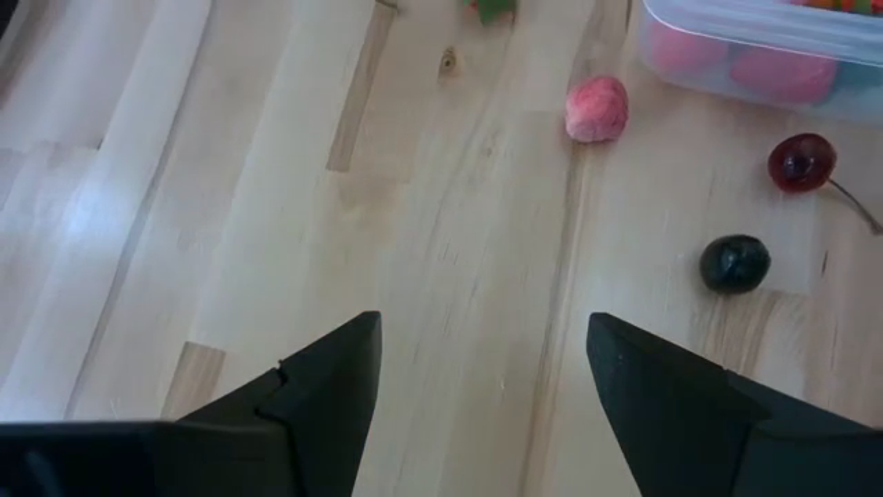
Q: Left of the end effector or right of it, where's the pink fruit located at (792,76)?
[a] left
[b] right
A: b
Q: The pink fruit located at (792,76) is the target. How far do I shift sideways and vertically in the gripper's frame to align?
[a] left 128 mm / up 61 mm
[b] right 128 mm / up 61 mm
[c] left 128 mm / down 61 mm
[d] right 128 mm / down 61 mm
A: b
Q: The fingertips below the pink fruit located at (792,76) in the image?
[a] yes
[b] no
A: a
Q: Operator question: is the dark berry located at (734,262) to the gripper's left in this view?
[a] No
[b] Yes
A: a
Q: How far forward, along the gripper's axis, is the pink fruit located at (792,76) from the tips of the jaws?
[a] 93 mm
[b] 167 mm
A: a
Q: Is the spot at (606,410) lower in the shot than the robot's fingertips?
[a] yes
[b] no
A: a
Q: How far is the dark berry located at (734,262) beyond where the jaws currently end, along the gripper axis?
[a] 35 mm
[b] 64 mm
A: b
